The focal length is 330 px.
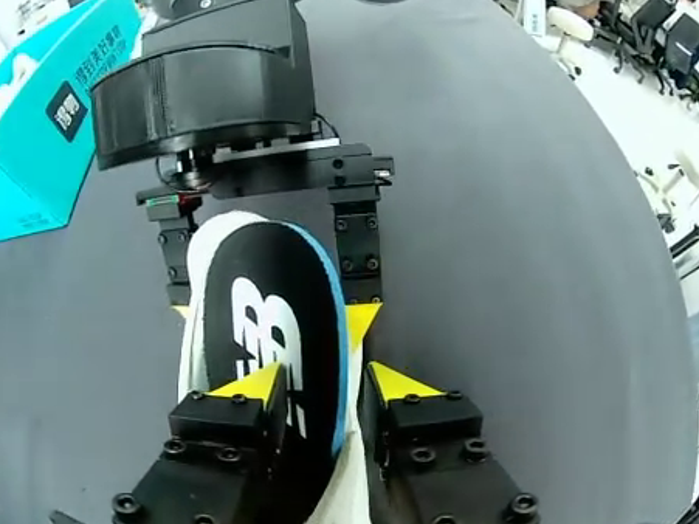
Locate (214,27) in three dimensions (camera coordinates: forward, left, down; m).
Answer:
(0.096, 0.052, -0.092)

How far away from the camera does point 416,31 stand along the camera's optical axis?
1.232 feet

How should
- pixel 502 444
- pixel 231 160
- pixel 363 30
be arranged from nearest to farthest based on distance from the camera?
1. pixel 231 160
2. pixel 502 444
3. pixel 363 30

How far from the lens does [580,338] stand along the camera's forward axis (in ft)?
0.69

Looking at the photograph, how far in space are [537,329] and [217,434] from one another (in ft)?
0.74

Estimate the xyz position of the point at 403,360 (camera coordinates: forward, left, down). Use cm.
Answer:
(20.8, -3.6, 6.5)

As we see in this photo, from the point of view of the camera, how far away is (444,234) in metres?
0.24

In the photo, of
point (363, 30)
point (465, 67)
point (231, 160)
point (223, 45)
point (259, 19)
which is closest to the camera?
point (223, 45)

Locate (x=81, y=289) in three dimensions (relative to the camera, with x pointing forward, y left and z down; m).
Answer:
(0.222, 0.240, 0.029)

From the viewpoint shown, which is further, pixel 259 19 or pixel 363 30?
pixel 363 30

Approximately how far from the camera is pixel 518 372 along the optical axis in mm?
203

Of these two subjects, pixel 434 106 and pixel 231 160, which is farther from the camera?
pixel 434 106

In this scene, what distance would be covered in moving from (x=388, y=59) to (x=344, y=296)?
0.32 m

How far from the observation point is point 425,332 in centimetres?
21.6

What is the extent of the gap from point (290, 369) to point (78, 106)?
37.7cm

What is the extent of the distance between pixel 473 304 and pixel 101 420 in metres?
0.30

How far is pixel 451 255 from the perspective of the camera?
9.39 inches

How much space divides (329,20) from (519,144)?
326 mm

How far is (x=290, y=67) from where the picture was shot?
0.321ft

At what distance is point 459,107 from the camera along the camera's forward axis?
0.30 meters

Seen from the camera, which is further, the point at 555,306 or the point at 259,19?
the point at 555,306

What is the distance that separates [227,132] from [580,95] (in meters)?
0.49

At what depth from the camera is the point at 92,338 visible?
20.5 centimetres
